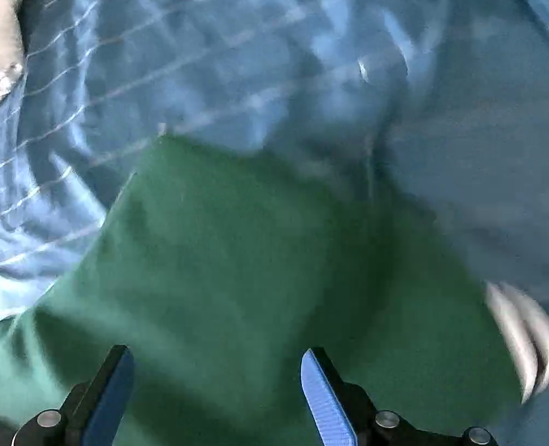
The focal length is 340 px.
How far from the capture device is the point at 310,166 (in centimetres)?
23.6

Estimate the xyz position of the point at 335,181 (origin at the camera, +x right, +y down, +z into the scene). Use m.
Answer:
(0.043, -0.029, 0.232)

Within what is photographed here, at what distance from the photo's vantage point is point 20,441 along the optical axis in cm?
5.0

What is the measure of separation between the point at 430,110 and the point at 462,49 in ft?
0.224

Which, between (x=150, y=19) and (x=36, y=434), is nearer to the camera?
(x=36, y=434)

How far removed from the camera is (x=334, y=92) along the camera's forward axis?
9.62 inches

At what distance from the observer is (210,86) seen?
0.254 meters

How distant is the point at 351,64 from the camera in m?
0.246

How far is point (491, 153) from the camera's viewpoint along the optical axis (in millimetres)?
213

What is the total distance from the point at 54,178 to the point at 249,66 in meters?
0.219

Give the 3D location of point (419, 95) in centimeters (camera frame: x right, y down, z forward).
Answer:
(11.5, -10.1, 23.0)

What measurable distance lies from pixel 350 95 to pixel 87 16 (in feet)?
0.982

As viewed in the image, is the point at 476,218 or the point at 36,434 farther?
the point at 476,218

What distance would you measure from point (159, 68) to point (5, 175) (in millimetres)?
231

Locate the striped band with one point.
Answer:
(530, 338)

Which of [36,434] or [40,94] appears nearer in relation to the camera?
[36,434]

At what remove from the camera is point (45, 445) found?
0.052 meters

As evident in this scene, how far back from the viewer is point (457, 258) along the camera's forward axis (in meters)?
0.214
